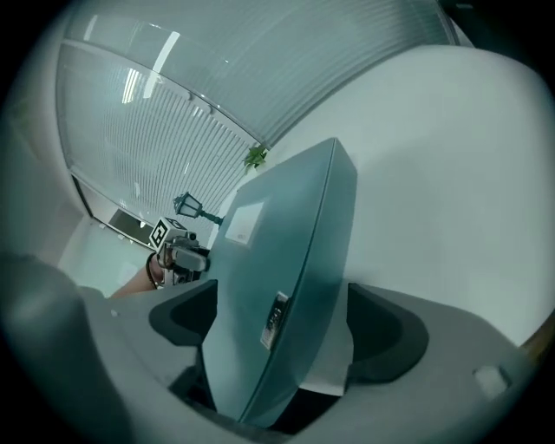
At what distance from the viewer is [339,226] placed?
0.361 ft

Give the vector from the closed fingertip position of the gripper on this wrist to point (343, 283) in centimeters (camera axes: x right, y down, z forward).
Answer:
(6.7, 0.6, 0.1)

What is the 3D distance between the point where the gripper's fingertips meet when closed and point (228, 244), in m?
0.10

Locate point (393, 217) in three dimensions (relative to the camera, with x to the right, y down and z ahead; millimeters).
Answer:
(105, -3, 98)

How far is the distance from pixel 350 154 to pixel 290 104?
375mm

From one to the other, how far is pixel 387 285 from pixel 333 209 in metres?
0.08

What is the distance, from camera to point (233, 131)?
429mm

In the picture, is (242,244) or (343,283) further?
(242,244)

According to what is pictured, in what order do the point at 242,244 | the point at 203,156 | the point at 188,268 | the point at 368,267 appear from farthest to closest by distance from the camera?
the point at 203,156 > the point at 188,268 > the point at 242,244 > the point at 368,267

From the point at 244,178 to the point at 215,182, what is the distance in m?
0.18

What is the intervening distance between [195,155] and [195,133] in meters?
0.11

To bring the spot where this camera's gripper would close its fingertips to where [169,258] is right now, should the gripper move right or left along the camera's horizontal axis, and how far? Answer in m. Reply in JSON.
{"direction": "left", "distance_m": 0.219}

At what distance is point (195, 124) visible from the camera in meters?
0.40

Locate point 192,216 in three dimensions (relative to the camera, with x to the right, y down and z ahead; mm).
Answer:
(-255, -11, 347)

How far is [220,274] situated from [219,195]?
618 millimetres

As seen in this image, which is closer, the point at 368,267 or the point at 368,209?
the point at 368,267

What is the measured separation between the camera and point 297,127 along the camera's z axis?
0.40m

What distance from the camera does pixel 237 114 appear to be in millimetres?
390

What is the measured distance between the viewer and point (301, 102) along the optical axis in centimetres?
36.7

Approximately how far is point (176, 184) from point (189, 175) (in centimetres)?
12.2

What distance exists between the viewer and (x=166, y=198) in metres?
0.68

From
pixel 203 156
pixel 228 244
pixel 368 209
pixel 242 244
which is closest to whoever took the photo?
pixel 368 209

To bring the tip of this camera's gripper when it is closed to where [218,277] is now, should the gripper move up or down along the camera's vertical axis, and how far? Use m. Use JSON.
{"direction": "down", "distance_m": 0.026}

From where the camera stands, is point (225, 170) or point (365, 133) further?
point (225, 170)

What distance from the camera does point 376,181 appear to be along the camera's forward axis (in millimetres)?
124

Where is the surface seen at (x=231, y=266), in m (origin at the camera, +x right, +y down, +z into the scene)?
(-0.057, 0.056, 0.149)

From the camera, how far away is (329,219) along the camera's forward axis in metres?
0.10
